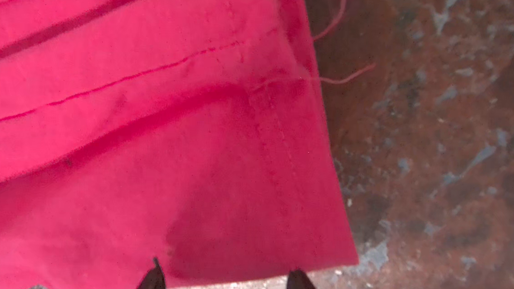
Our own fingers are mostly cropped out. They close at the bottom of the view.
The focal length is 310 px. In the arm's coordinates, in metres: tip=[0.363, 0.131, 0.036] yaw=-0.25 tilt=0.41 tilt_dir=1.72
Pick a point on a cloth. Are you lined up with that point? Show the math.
Cloth: pixel (62, 109)
Where the gripper would land: (230, 240)
Error right in the image ≈ -0.055 m
Error up in the image ≈ 0.050 m
Image right, in the arm's axes = (cos(yaw), sin(yaw)) = (cos(-0.25), sin(-0.25)) = (0.969, -0.247)
Image up, in the arm's axes = (-sin(yaw), cos(yaw)) = (0.247, 0.969)
Move = error right × image right + error up × image up = -0.055 × (0.969, -0.247) + 0.050 × (0.247, 0.969) = (-0.041, 0.062) m
Target = tip + move = (0.363, 0.131) + (-0.041, 0.062) = (0.322, 0.193) m
Distance to move = √((-0.041)² + 0.062²) = 0.074 m
Lined up (within 0.02 m)? 0.074 ≥ 0.02, so no
